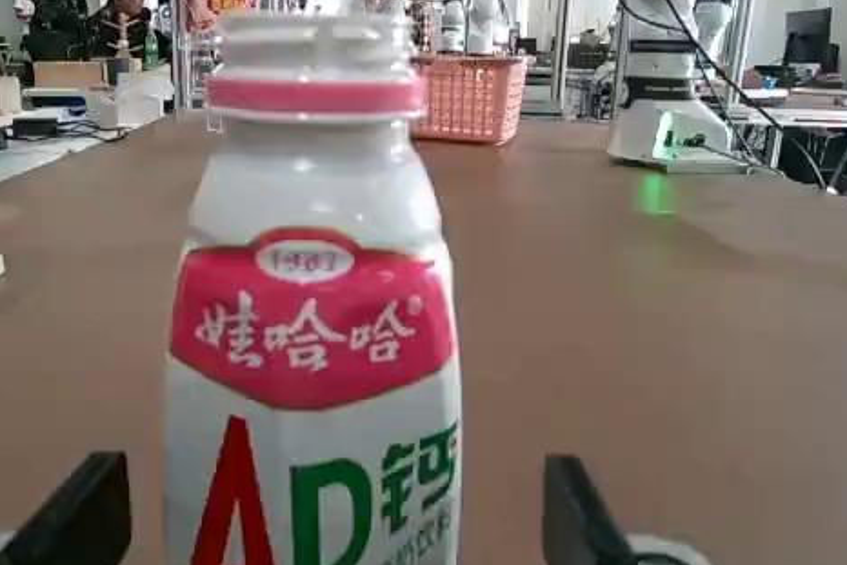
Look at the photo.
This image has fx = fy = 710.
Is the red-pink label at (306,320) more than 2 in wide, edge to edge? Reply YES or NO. NO
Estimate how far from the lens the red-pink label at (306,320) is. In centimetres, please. 11.5 cm
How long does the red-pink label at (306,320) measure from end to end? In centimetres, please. 5.0 cm
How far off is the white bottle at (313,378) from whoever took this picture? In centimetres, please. 11.6 cm
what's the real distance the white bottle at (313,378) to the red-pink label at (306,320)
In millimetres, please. 10 mm
